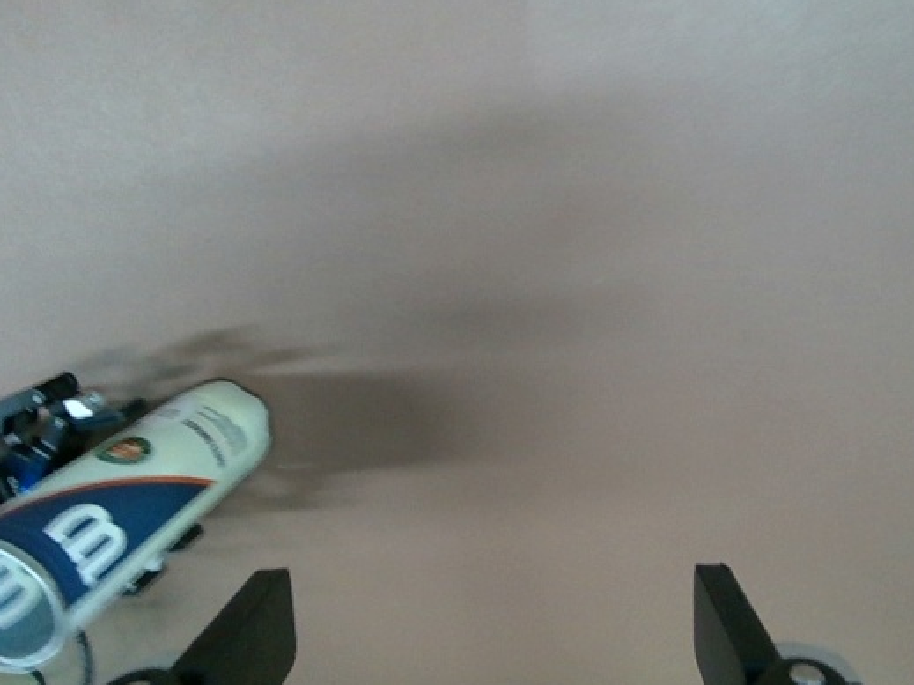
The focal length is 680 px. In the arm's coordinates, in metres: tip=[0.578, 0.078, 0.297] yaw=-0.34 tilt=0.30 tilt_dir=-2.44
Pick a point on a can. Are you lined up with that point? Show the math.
Can: pixel (60, 552)
Going straight down, the gripper lands at: (588, 255)
Error right in the image ≈ -0.247 m
Error up in the image ≈ -0.109 m
Image right, in the arm's axes = (cos(yaw), sin(yaw)) = (cos(-0.34), sin(-0.34)) = (0.943, -0.333)
Image up, in the arm's axes = (-sin(yaw), cos(yaw)) = (0.333, 0.943)
Move = error right · image right + error up · image up = -0.247 · (0.943, -0.333) + (-0.109) · (0.333, 0.943) = (-0.269, -0.021) m
New position = tip + move = (0.578, 0.078) + (-0.269, -0.021) = (0.309, 0.057) m
Length of the move = √((-0.269)² + (-0.021)²) = 0.270 m
Lined up (within 0.02 m)? 0.270 ≥ 0.02, so no
